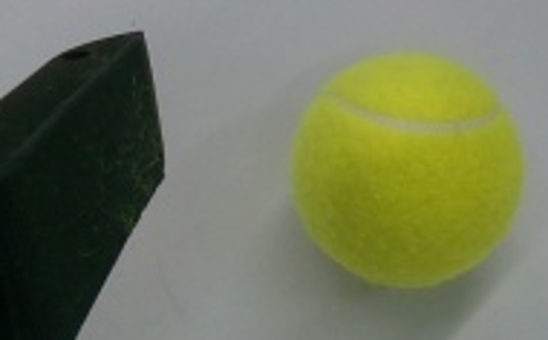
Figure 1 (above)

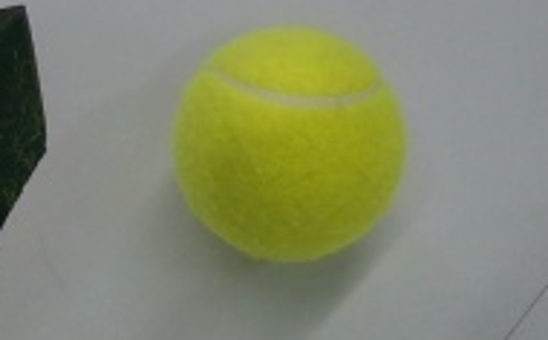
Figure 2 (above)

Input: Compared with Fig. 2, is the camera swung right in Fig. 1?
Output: no
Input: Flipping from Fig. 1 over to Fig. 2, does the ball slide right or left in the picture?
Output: left
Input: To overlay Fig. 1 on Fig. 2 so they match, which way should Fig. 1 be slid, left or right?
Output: left
